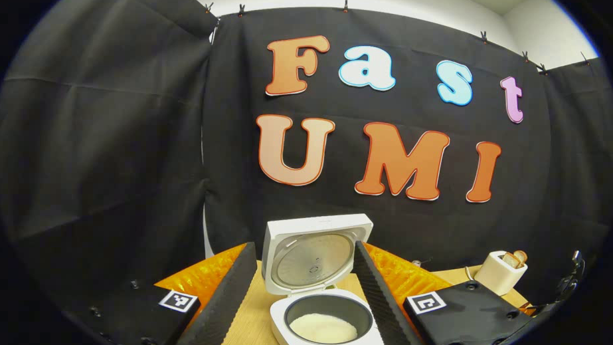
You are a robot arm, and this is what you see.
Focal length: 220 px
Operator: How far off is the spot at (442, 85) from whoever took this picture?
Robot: Around 69.2 cm.
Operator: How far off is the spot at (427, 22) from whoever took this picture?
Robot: Around 65.7 cm.
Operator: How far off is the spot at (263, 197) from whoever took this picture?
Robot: Around 87.3 cm.
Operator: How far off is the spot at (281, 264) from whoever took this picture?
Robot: Around 37.2 cm.
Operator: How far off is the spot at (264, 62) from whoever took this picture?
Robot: Around 78.4 cm.
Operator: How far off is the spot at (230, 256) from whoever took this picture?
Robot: Around 13.0 cm.
